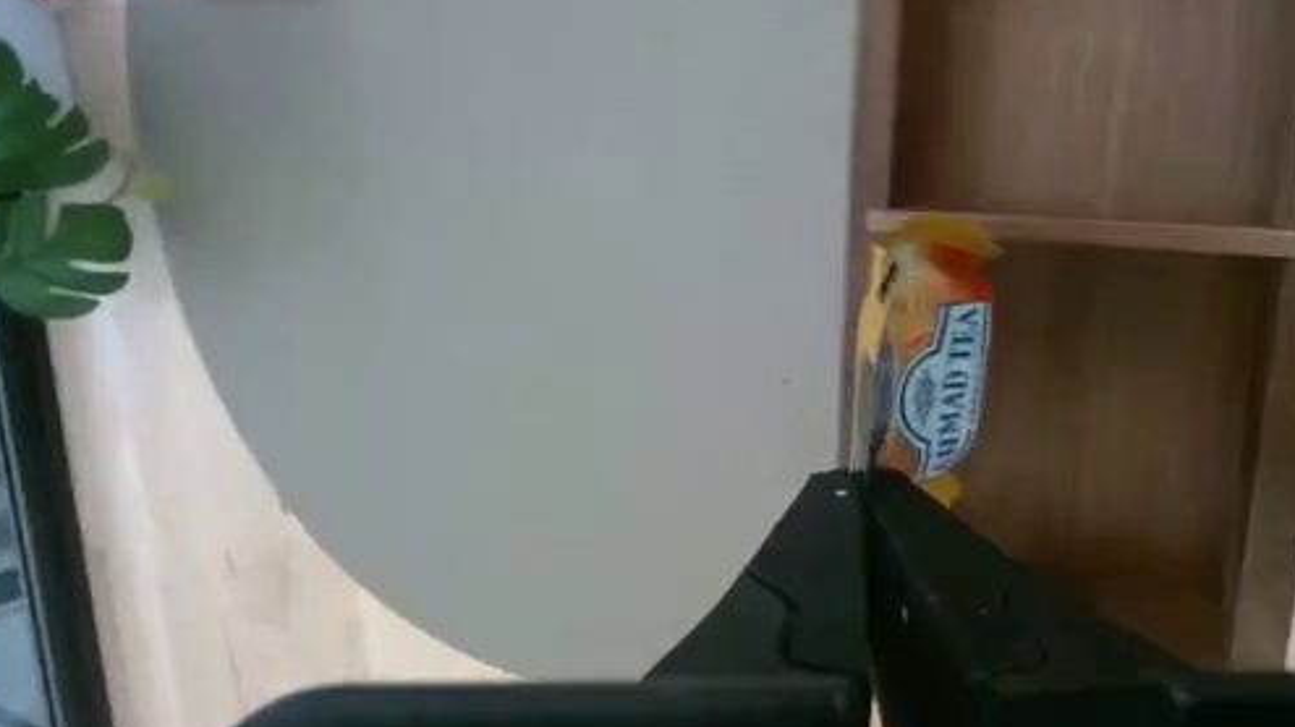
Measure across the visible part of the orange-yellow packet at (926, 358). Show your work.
Real span ≈ 1.7 cm
Endpoints: (858, 349), (985, 367)
Apparent span = √((985 − 858)² + (367 − 349)²) = 128 px
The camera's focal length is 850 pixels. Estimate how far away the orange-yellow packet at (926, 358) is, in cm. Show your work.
Depth = focal length × real span ÷ apparent span = 850 × 1.7 ÷ 128 = 11.3 cm
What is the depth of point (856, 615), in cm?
6.8
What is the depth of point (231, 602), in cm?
38.0
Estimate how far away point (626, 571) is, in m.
0.264
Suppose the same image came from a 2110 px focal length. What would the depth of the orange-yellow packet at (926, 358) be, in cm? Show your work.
Depth = focal length × real span ÷ apparent span = 2110 × 1.7 ÷ 128 = 28.0 cm
